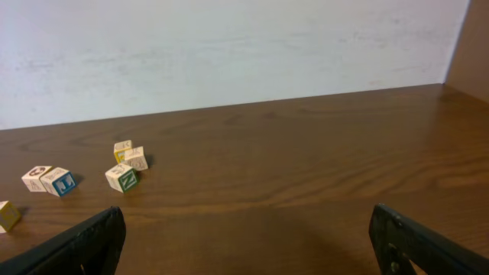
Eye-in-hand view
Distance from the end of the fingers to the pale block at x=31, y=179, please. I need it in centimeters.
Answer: 42.5
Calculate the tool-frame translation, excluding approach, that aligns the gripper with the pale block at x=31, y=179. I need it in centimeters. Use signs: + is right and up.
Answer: (-32.2, -14.2)
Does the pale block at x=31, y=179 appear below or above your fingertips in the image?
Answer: above
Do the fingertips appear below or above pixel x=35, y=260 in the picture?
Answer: above
